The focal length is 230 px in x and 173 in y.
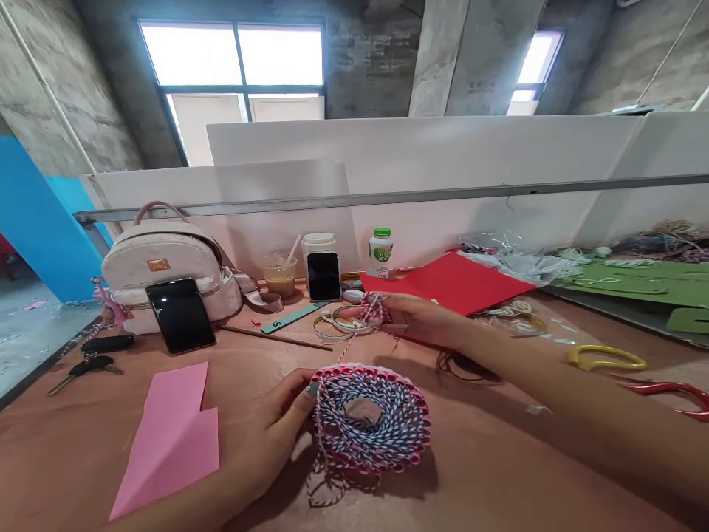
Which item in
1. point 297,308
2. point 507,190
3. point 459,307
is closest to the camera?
point 297,308

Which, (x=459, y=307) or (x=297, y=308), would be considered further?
(x=459, y=307)

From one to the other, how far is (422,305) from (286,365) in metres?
0.24

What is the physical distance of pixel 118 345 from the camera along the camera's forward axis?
0.35 metres

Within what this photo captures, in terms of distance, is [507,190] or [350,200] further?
[507,190]

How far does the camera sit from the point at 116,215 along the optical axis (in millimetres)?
411

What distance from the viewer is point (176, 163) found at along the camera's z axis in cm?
286.1

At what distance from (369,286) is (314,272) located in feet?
1.82

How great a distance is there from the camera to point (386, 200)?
59.1 cm

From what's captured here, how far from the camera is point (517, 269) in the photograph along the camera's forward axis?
680 millimetres

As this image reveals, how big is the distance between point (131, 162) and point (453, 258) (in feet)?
11.81

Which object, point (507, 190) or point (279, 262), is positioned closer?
point (279, 262)

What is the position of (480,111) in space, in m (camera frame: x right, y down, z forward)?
(0.842, -1.439, 1.862)

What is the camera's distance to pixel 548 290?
0.67 m

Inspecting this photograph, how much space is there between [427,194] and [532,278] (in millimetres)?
358

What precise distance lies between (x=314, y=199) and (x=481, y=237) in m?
0.52

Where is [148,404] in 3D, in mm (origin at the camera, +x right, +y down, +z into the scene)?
(-275, 248, 262)

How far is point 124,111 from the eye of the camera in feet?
6.54

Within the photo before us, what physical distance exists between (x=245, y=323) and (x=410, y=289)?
0.42 meters

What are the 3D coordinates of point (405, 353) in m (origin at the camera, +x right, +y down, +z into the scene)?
(0.078, 0.192, 0.415)

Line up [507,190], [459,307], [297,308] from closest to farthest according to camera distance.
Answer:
[297,308]
[459,307]
[507,190]

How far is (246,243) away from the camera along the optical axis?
591 mm

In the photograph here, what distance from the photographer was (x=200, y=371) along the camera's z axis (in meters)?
0.32
